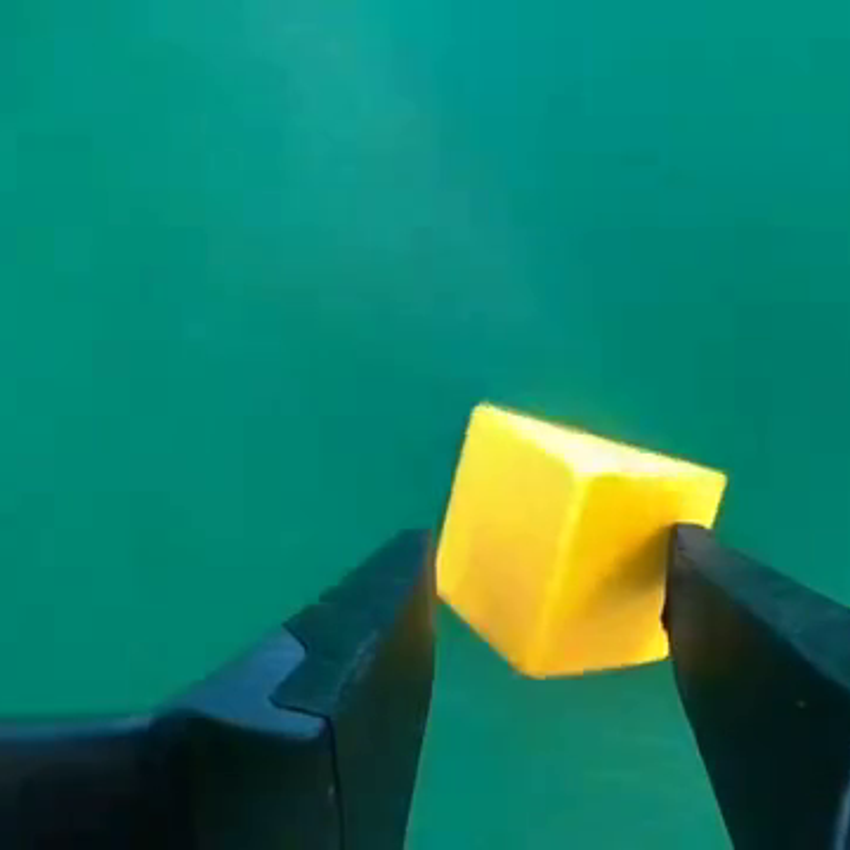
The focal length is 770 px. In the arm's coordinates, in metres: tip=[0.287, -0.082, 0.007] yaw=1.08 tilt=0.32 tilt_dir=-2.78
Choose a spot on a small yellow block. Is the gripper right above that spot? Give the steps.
Small yellow block: at (570, 567)
Spot straight below the gripper: (560, 555)
Gap right in the picture: about 0.003 m
Gap up in the picture: about 0.001 m
Picture right, in the arm's axes = (cos(yaw), sin(yaw)) = (cos(1.08), sin(1.08)) = (0.471, 0.882)
Picture up, in the arm's axes = (-sin(yaw), cos(yaw)) = (-0.882, 0.471)
Move = gap right * picture right + gap up * picture up = 0.003 * (0.471, 0.882) + 0.001 * (-0.882, 0.471) = (0.001, 0.003) m
New position = tip + move = (0.287, -0.082) + (0.001, 0.003) = (0.288, -0.079) m
Distance to move = sqrt(0.001^2 + 0.003^2) = 0.003 m
Lined up (within 0.02 m)? 0.003 < 0.02, so yes
